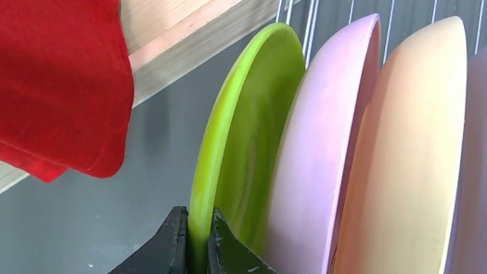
So if I just push forward from here, do I pass within 5 cm of the lime green plate at (x=237, y=162)? Answer yes or no.
Yes.
how far is the red cloth at (x=11, y=66) in front of gripper along the direction its pointing
I need it in cm. Answer in a sentence.
Looking down the gripper's axis, the fingertips are behind the red cloth at (x=11, y=66) by 7.0 cm.
Would you say the pink plate at (x=316, y=150) is left or right of the gripper? Answer in a sentence.
Relative to my fingers, the pink plate at (x=316, y=150) is on my right.
Work out how far left or right the red cloth at (x=11, y=66) is from the claw. I need it in cm. Answer in a sentence.
To be in line with the red cloth at (x=11, y=66), the fingertips should slide 9.2 cm left.
